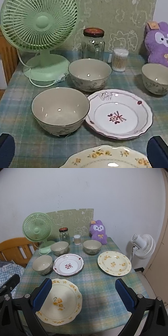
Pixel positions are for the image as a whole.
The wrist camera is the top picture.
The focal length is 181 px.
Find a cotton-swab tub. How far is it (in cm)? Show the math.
Location: (120, 60)
Edge pixels: (116, 71), (121, 48)
Span in pixels = sqrt((121 - 116)^2 + (71 - 48)^2) = 24 px
Real span ≈ 8.7 cm
Depth = focal length * real span / span in pixels = 181 * 8.7 / 24 = 65.6 cm
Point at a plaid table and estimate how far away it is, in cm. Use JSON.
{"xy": [25, 145], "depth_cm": 37.6}
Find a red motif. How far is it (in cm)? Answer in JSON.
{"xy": [118, 117], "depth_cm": 45.2}
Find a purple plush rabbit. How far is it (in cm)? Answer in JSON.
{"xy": [162, 45], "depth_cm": 62.3}
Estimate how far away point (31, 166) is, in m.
0.332
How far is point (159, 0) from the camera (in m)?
0.627
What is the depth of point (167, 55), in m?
0.621
